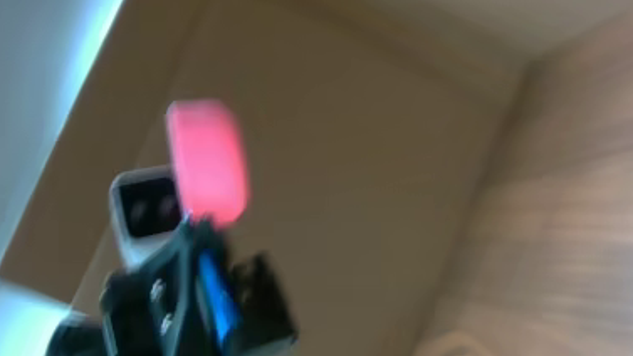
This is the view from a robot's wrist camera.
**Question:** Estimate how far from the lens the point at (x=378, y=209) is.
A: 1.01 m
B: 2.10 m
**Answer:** A

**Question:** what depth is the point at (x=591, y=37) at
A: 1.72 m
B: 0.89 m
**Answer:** B

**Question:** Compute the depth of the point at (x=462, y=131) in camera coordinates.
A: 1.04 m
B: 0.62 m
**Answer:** A

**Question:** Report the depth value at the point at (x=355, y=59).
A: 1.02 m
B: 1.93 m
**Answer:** A

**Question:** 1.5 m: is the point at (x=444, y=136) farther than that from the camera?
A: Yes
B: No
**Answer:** B

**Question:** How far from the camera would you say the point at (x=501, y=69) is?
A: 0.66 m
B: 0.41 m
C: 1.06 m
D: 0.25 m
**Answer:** C

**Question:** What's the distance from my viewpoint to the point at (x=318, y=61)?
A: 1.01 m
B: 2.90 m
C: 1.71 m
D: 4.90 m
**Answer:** A

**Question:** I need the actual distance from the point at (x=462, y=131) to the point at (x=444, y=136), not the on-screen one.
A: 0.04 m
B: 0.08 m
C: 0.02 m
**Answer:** A

